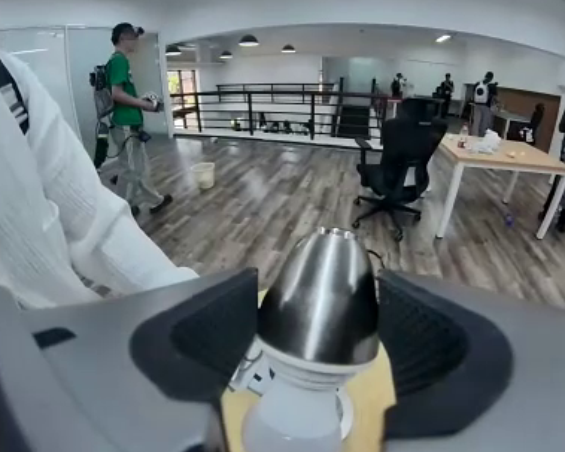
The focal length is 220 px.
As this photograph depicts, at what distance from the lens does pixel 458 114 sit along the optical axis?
391.3 centimetres

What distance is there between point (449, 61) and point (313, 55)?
3221 millimetres

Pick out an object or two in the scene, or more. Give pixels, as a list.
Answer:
- white bulb [291,439]
- chrome shade [319,299]

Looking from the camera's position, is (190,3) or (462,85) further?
(462,85)

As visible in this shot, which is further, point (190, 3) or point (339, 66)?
point (339, 66)

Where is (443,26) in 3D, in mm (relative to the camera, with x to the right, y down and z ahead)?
(2480, -2946, 2002)

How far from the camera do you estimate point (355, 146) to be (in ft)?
12.077

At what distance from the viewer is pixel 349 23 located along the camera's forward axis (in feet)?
8.114

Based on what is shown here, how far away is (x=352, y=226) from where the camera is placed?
1.954 metres

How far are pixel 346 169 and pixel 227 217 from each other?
1.790 meters

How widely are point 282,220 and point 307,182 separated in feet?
2.652

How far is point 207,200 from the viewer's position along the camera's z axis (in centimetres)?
246.9

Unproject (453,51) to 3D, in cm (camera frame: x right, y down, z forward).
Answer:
(381.8, -366.7, 308.7)

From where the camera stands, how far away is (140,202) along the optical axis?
7.772 ft

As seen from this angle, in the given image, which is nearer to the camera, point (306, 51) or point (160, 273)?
point (160, 273)

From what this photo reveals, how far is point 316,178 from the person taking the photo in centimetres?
281.3

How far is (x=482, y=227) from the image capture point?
1.719 meters

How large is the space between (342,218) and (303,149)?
6.905 ft
